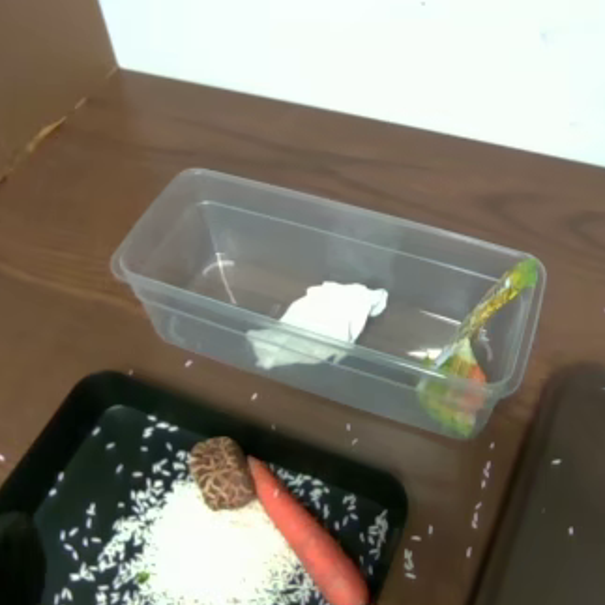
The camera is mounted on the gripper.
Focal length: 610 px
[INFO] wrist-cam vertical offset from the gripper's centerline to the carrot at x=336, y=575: Down: 24.7 cm
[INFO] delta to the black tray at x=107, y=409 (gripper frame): Left: 18.5 cm, down: 20.6 cm, forward: 34.3 cm
